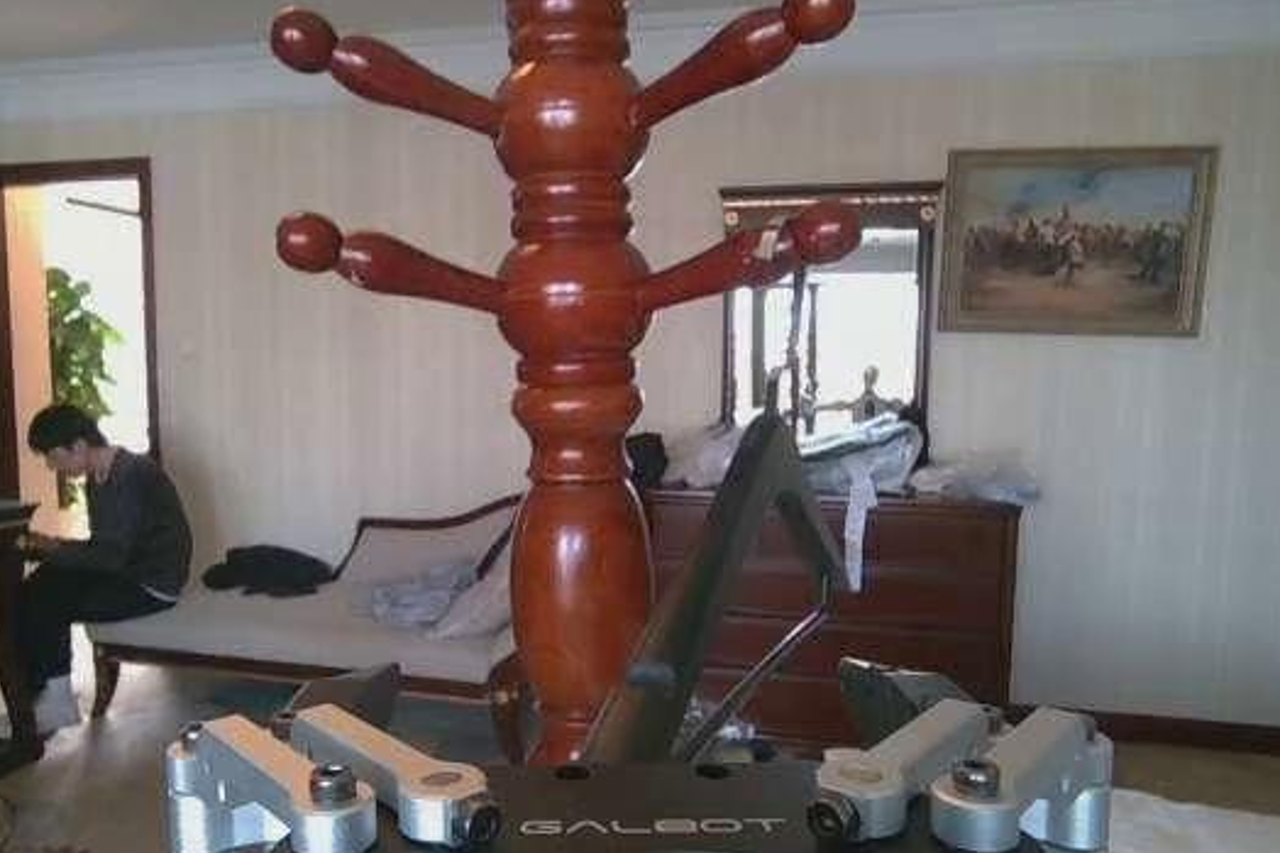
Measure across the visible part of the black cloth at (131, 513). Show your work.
Real size ≈ 41.3 cm
Edge pixels: (116, 573), (146, 457)
Apparent size = √((146 − 116)² + (573 − 457)²) = 120 px
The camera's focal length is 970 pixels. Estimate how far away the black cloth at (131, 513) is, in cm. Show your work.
Depth = focal length × real size ÷ apparent size = 970 × 41.3 ÷ 120 = 333.8 cm
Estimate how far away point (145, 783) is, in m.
2.95
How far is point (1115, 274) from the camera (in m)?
3.20
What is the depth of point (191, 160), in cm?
399.3
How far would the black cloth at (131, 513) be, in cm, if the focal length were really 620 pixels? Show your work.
Depth = focal length × real size ÷ apparent size = 620 × 41.3 ÷ 120 = 213.4 cm
